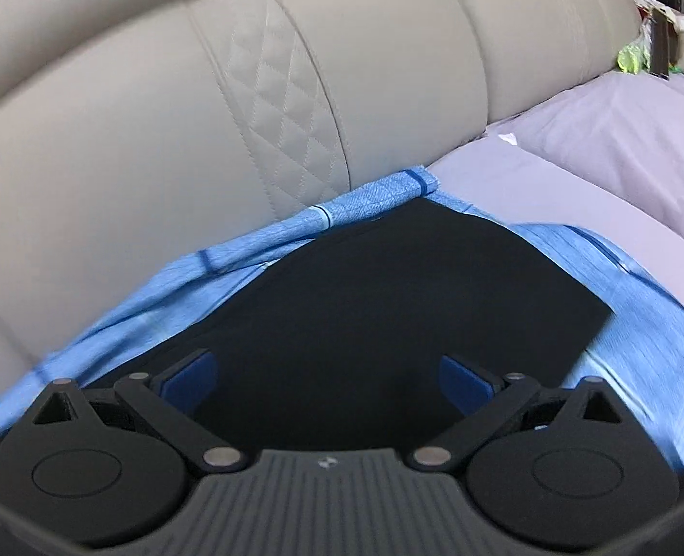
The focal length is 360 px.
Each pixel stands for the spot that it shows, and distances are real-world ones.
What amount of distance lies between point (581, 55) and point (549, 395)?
72.0cm

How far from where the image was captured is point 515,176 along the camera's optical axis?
338 millimetres

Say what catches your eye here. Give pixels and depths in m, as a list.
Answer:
- lilac sheet [598, 152]: 0.385 m
- sofa backrest [188, 118]: 0.220 m
- pants [410, 297]: 0.219 m
- blue cloth [632, 297]: 0.188 m

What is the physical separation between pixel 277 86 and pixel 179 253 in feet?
0.482

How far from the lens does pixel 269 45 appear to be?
0.225m

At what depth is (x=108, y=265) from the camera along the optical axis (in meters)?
0.229

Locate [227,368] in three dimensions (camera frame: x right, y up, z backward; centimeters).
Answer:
(-6.8, -5.5, -20.3)

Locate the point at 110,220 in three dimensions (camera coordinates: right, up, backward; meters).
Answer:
(-0.168, 0.040, -0.219)

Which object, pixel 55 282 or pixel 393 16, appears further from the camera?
pixel 393 16

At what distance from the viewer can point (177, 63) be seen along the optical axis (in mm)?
203

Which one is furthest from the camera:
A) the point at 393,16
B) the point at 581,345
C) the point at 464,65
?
the point at 464,65

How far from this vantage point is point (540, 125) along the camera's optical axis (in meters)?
0.441

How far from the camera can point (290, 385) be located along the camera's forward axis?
19.1 centimetres

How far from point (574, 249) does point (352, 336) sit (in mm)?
174

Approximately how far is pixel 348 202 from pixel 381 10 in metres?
0.185

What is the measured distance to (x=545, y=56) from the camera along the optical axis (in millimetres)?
413

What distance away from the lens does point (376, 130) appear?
29.3 centimetres

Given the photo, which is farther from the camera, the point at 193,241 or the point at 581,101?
the point at 581,101
